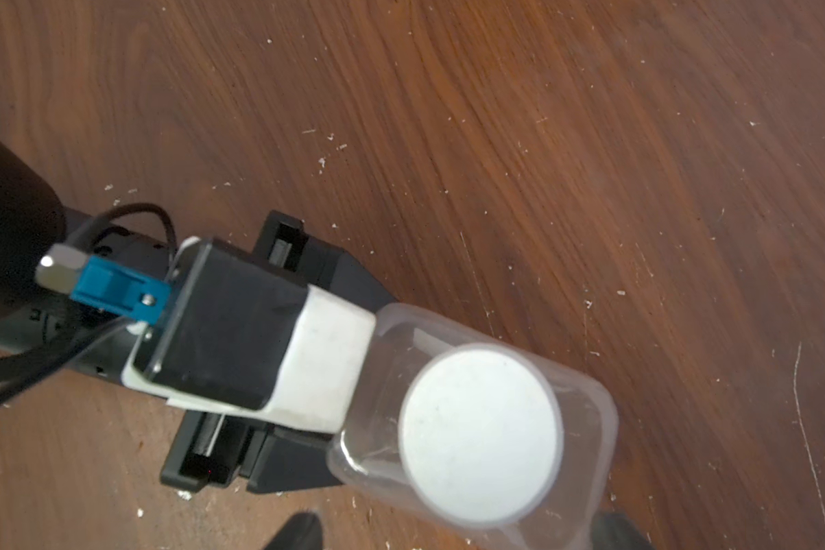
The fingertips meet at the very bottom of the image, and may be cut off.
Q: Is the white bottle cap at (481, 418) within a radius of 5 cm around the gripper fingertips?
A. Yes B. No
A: A
